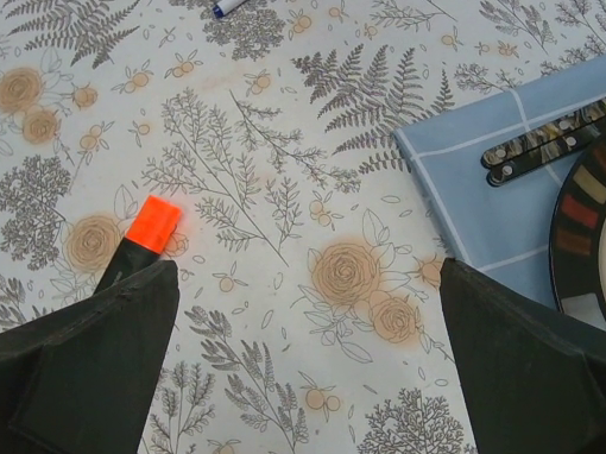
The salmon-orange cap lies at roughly 30.1 cm from the camera.
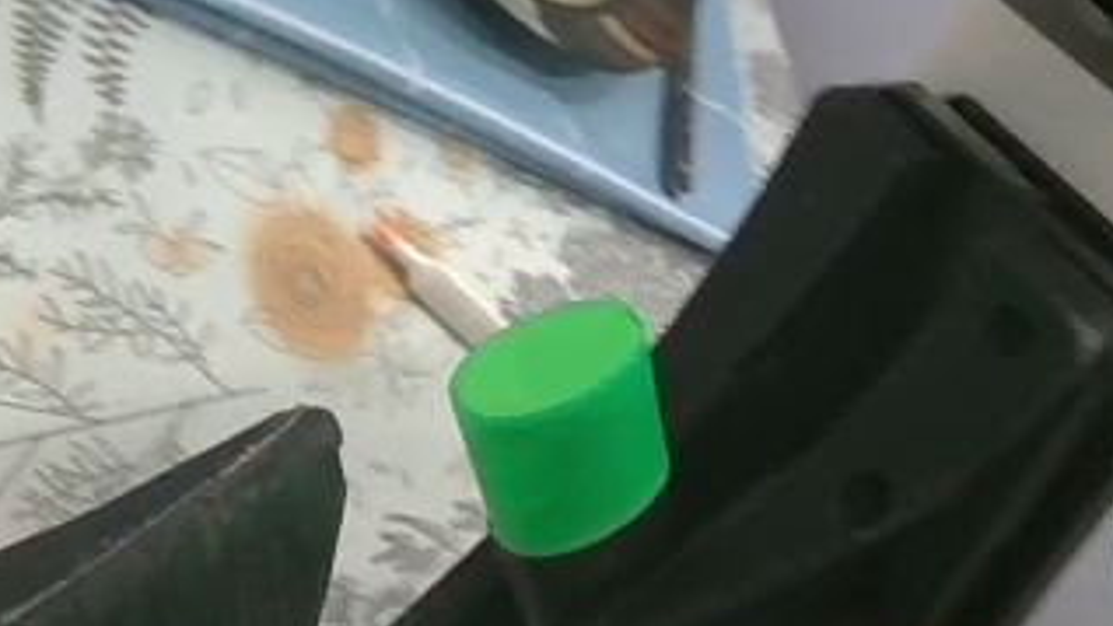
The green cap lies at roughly 16.7 cm from the camera.
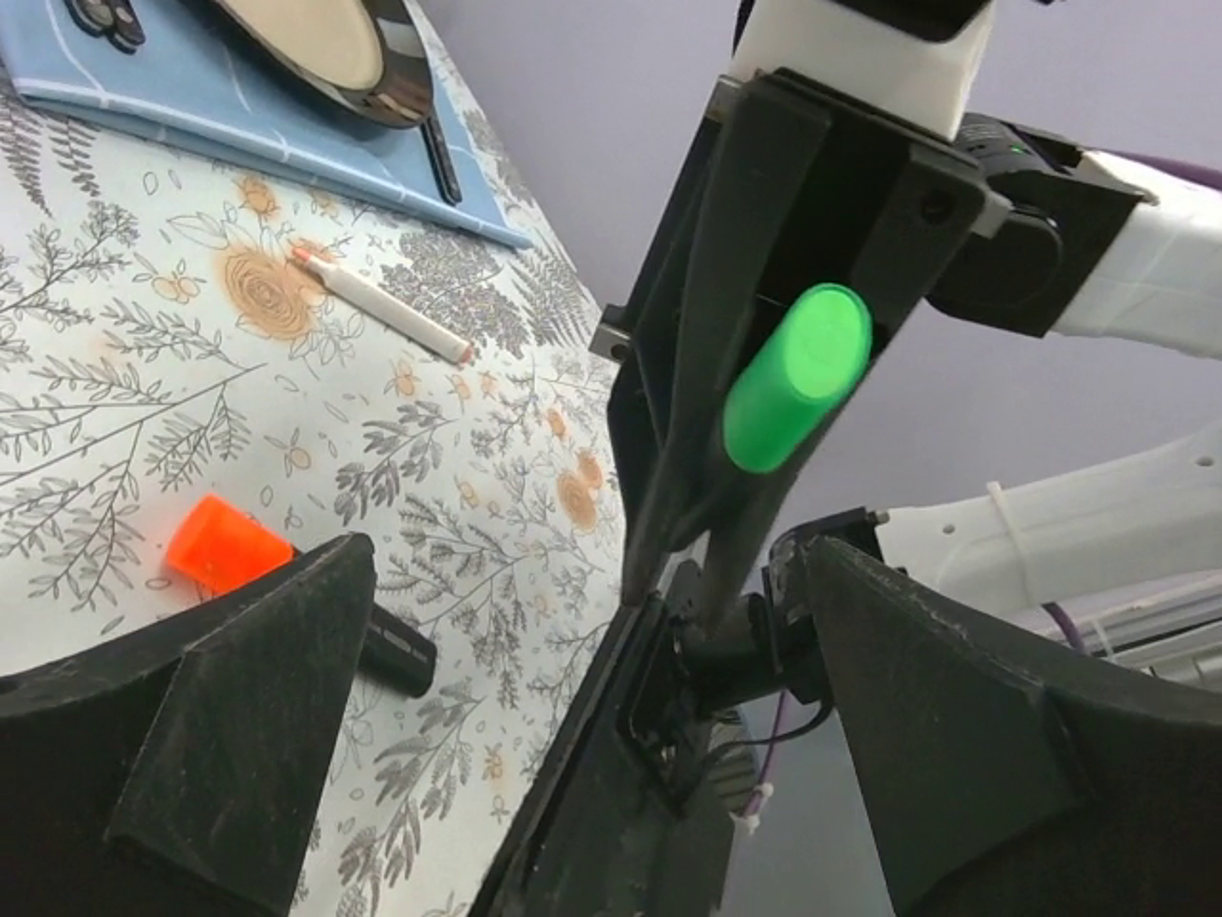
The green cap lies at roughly 12.8 cm from the camera.
